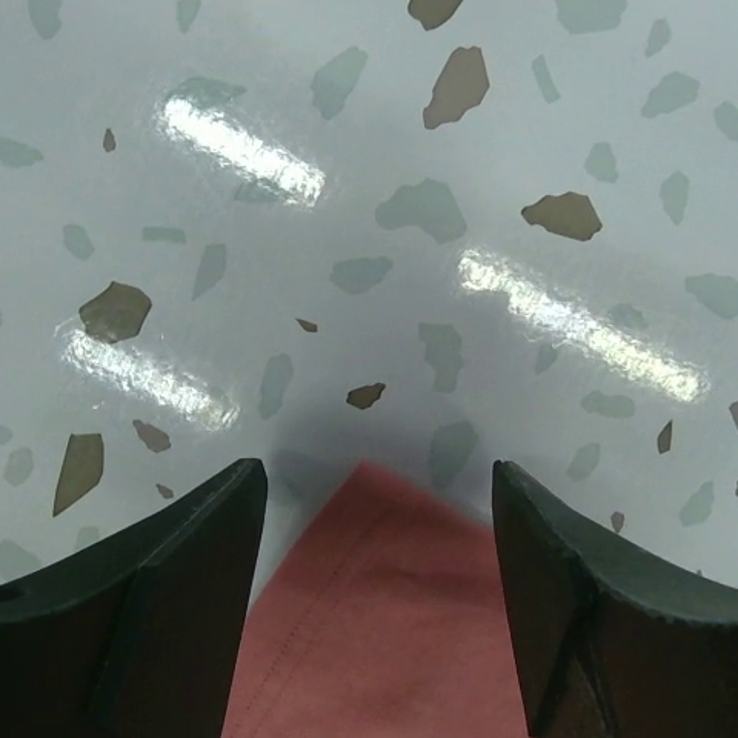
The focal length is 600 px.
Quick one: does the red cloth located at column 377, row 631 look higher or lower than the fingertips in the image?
Lower
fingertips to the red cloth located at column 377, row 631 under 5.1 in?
Yes
